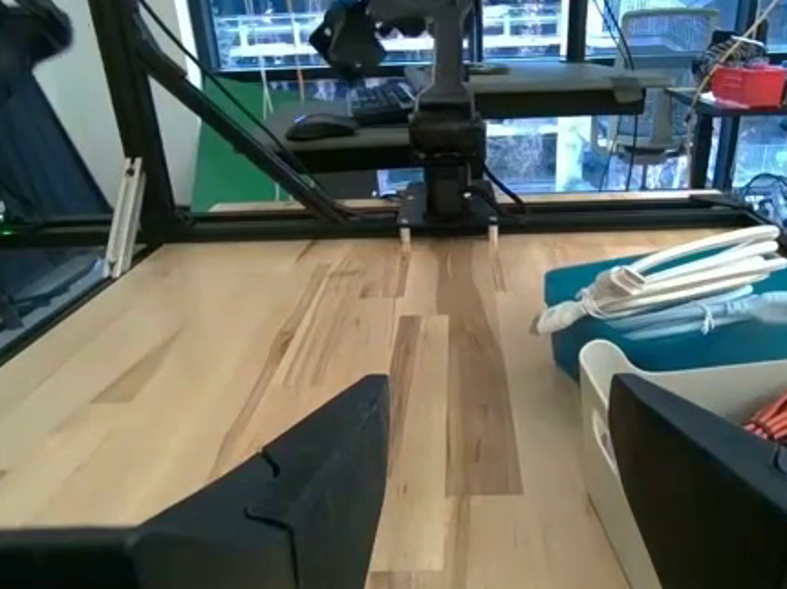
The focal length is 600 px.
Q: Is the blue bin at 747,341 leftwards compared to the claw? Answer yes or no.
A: no
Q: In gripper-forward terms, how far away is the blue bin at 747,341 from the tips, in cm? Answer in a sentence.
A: The approach-axis offset between the TCP and the blue bin at 747,341 is 22.3 cm.
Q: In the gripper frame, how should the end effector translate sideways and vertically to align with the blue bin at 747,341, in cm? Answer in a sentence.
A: To line the gripper up with the blue bin at 747,341 in its own frame, it should move 16.3 cm to the right and 9.3 cm down.
